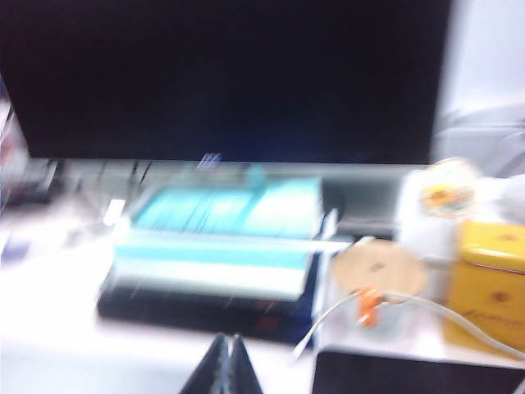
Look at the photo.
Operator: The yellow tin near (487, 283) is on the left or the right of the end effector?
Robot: right
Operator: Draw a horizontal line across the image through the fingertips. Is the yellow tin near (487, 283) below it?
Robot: no
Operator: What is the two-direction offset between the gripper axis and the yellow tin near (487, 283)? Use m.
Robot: 0.224 m to the right, 0.187 m down
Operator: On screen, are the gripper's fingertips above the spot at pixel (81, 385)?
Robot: yes
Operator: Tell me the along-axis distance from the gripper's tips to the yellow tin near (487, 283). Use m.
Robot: 0.215 m
